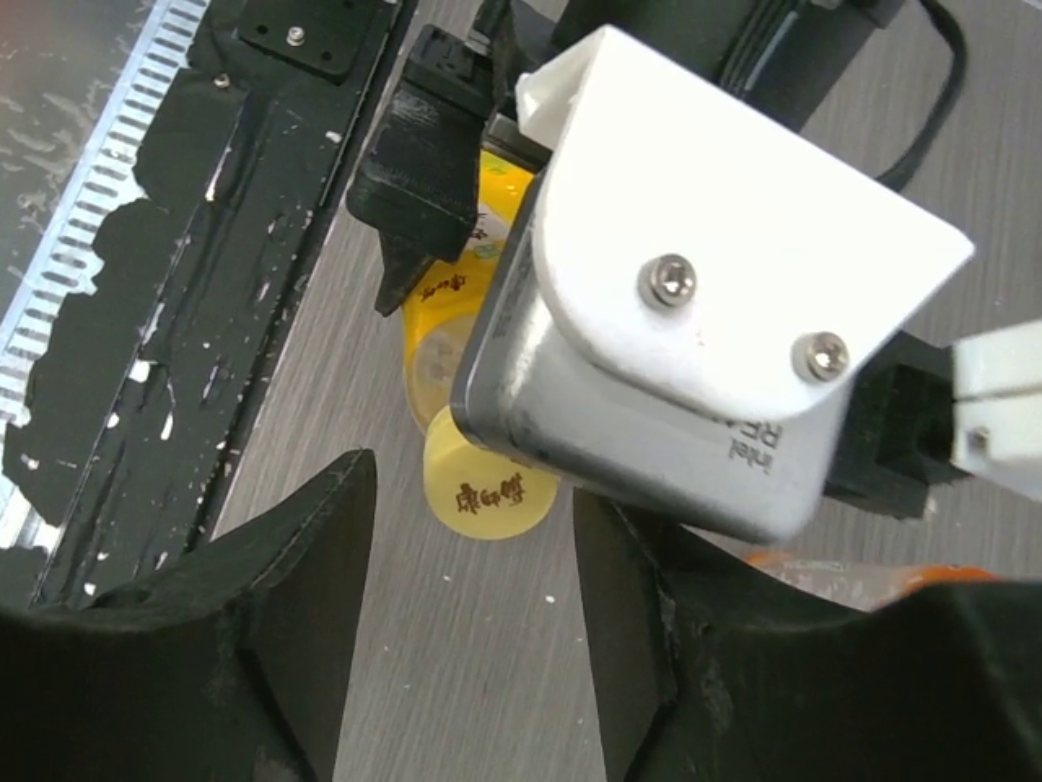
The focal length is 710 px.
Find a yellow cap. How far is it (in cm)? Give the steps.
Position in the image: (492, 496)
Endpoints: (423, 452), (536, 523)
Apparent span = √((536 - 423)² + (523 - 452)²) = 133 px
Real span ≈ 3.1 cm
Depth = focal length · real span / apparent span = 710 · 3.1 / 133 = 16.5 cm
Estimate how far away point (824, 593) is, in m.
0.338
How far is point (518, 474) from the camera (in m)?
0.153
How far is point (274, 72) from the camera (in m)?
0.420
